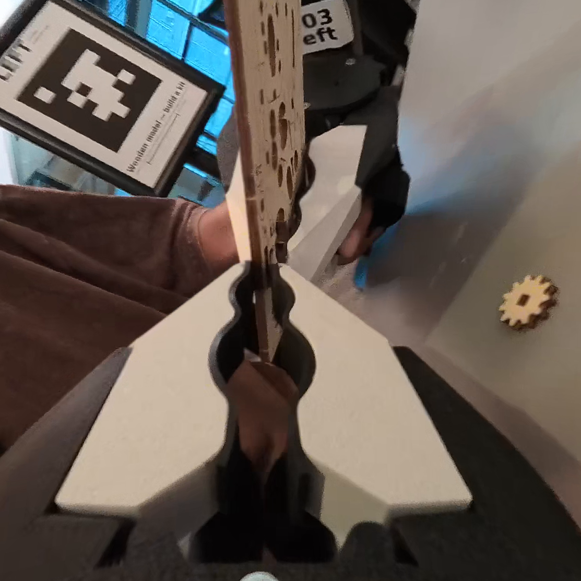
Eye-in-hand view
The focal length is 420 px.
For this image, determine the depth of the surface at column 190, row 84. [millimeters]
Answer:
Roughly 677 millimeters from the viewpoint.
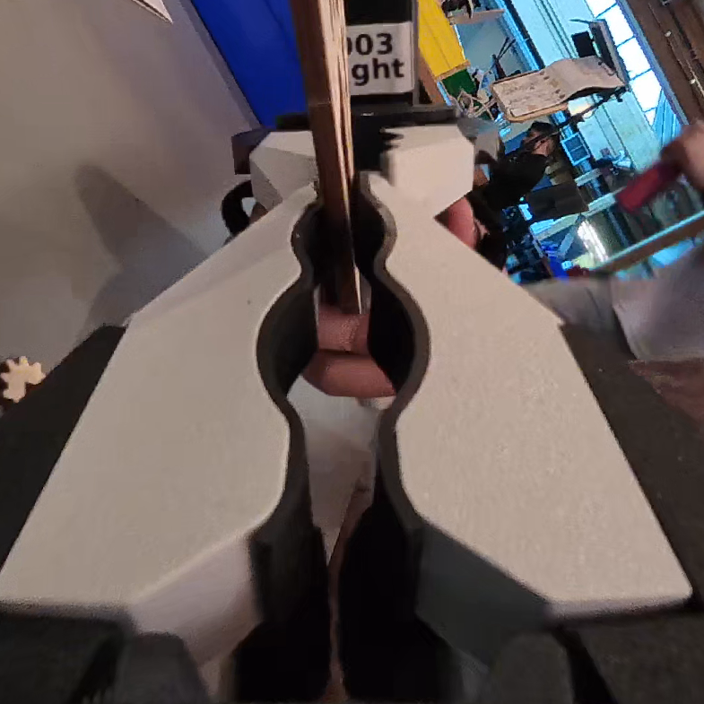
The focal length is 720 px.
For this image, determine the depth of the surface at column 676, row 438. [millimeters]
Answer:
Roughly 82 millimeters from the viewpoint.
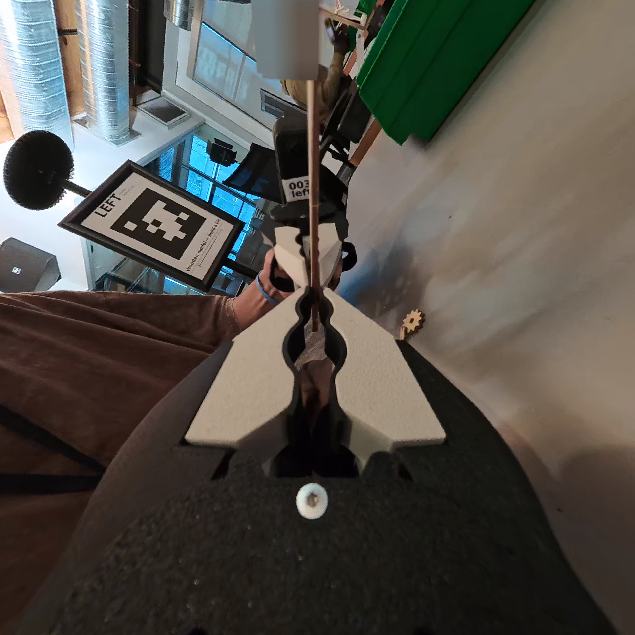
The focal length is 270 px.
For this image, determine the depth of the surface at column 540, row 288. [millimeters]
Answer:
Roughly 132 millimeters from the viewpoint.
